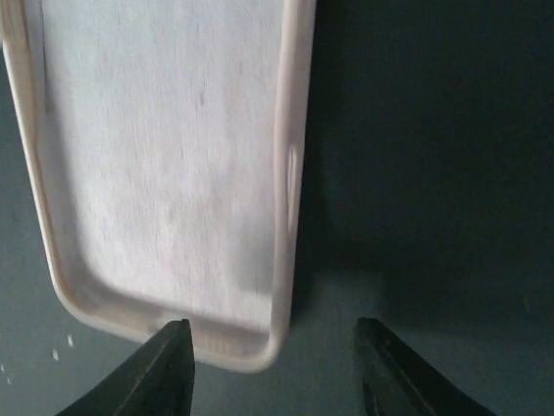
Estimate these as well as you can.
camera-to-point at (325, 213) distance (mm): 96
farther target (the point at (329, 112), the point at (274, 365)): point at (274, 365)
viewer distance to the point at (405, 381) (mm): 63
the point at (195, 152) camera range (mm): 94
